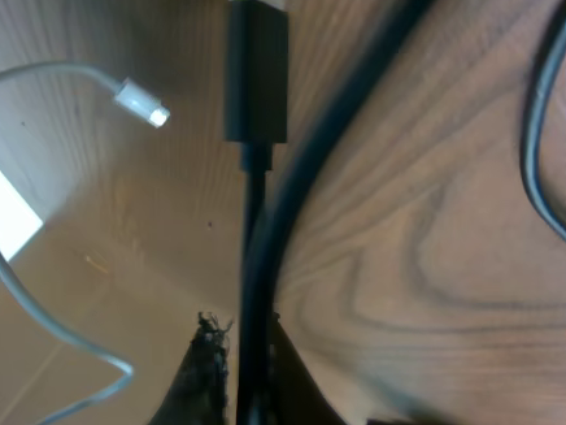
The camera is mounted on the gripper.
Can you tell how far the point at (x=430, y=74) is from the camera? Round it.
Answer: 13cm
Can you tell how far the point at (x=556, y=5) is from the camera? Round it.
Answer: 10cm
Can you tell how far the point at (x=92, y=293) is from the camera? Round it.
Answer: 93cm
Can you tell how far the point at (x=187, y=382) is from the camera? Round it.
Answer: 7cm
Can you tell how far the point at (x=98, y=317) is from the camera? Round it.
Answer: 91cm
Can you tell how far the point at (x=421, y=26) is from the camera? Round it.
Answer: 12cm
